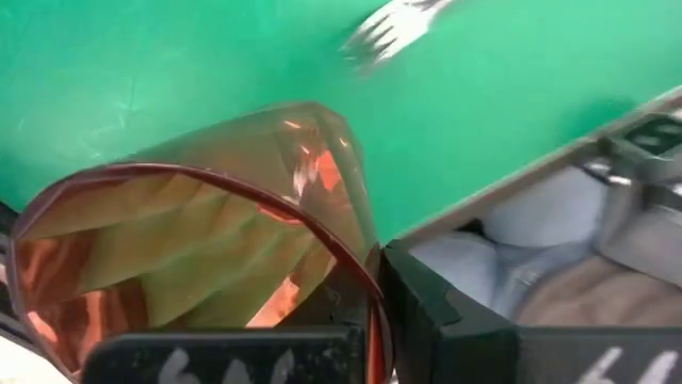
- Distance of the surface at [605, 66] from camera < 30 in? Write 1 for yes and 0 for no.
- 1
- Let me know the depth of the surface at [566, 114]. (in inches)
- It's 11.3 in away.
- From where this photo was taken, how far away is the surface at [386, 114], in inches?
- Its depth is about 10.1 in.
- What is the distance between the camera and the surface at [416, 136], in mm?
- Estimated at 272 mm.
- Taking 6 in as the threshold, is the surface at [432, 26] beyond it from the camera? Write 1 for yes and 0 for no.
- 1
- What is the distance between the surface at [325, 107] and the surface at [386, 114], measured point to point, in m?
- Estimated: 0.046 m.
